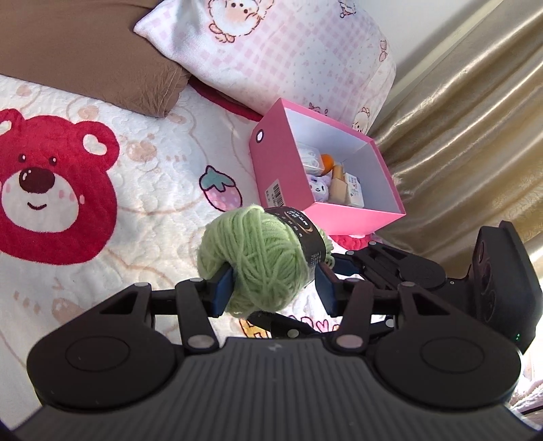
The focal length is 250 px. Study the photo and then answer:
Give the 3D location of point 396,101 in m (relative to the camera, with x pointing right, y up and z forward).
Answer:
(0.445, 0.390, 0.780)

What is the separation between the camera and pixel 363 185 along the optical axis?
1.865 feet

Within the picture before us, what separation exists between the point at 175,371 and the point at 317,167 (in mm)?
482

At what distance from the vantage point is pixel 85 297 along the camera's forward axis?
196 millimetres

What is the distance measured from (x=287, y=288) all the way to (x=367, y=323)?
74 mm

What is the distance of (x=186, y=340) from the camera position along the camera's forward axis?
6.1 cm

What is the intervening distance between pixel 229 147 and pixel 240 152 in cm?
2.1

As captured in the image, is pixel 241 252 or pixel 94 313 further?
pixel 241 252

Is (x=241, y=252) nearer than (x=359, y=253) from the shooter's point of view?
Yes

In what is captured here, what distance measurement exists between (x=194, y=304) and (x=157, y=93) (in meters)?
0.362

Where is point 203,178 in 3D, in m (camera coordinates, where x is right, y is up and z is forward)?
(-0.104, 0.046, 0.365)

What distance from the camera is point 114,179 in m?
0.279

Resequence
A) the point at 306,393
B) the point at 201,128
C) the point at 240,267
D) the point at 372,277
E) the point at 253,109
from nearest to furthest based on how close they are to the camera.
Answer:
the point at 306,393 → the point at 240,267 → the point at 372,277 → the point at 201,128 → the point at 253,109

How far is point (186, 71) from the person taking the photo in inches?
14.43

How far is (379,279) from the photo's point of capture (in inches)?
7.04

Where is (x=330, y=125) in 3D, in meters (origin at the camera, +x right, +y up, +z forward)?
(0.114, 0.167, 0.479)

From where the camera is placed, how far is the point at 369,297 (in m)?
0.086

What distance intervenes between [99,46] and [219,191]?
0.992ft

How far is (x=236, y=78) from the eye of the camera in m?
0.391

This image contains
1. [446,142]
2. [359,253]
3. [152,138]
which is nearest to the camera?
[359,253]

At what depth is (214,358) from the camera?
5.4 centimetres

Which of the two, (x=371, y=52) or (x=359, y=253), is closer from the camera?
(x=359, y=253)

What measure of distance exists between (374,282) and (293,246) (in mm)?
82
